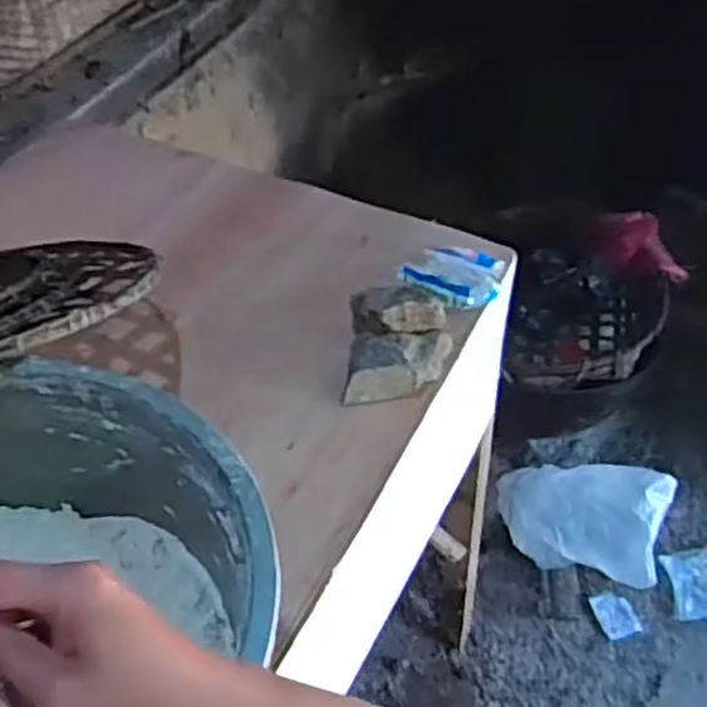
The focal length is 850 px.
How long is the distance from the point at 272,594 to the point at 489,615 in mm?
1302

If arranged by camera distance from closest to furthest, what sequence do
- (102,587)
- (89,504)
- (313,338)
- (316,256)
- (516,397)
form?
1. (102,587)
2. (89,504)
3. (313,338)
4. (316,256)
5. (516,397)

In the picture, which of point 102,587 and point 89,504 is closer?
point 102,587

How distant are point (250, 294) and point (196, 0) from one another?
97.2 centimetres

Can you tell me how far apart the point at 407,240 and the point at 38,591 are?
2.598ft

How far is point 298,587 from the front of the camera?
2.236 feet

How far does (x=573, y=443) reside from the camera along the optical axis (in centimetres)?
208.8

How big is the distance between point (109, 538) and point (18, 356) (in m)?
0.15

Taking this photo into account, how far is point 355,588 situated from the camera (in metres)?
1.01

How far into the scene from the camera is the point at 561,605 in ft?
5.58

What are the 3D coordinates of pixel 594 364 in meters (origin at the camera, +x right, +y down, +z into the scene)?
(0.454, 0.031, 1.611)

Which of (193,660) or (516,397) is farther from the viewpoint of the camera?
(516,397)

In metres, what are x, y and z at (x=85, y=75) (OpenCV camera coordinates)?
(-0.434, -0.435, 1.486)

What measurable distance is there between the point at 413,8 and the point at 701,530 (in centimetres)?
139.2

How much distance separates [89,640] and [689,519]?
182.0 cm

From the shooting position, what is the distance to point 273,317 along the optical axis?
916 millimetres

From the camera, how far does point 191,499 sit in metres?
0.61

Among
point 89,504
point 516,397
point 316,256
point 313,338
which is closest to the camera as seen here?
point 89,504

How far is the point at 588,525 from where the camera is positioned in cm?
169.7

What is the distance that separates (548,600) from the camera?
1706 mm

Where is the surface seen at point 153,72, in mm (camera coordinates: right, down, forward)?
(-346, -471, 1590)

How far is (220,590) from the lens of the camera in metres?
0.61
